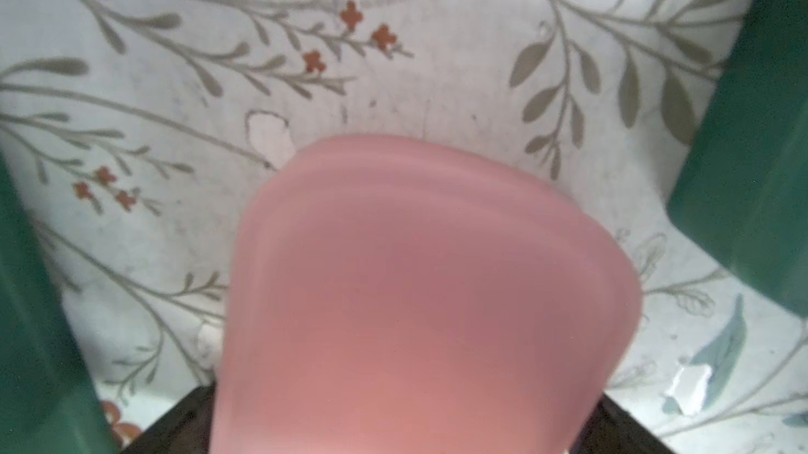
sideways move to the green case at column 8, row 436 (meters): 0.085 to the left
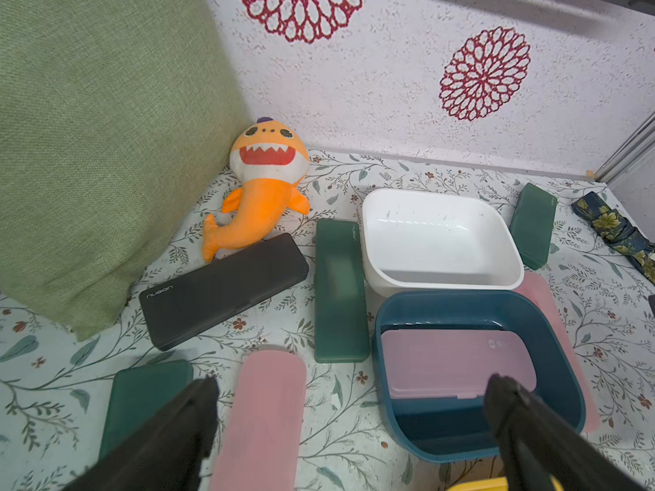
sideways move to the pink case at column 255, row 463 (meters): 0.103 to the left
